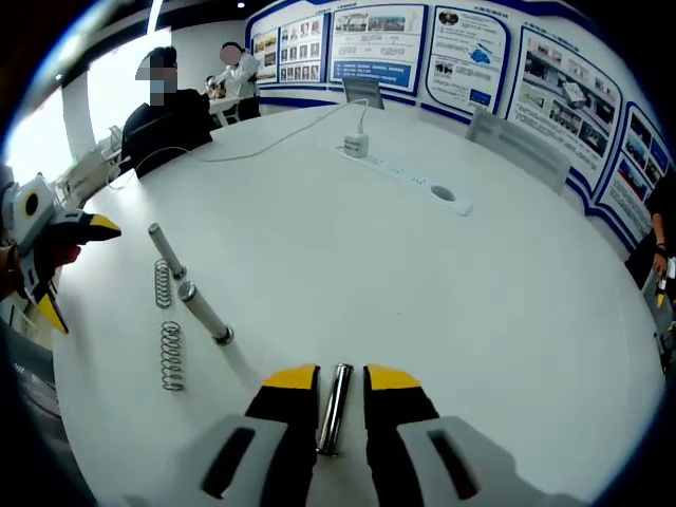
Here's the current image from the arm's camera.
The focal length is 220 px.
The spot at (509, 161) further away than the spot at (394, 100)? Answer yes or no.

no

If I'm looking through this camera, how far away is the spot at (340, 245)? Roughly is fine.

about 8 inches

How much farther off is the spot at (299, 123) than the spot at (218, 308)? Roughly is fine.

about 15 inches

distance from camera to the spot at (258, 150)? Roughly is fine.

about 15 inches

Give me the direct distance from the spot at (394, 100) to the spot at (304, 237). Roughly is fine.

about 89 inches

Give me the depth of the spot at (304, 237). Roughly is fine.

about 8 inches

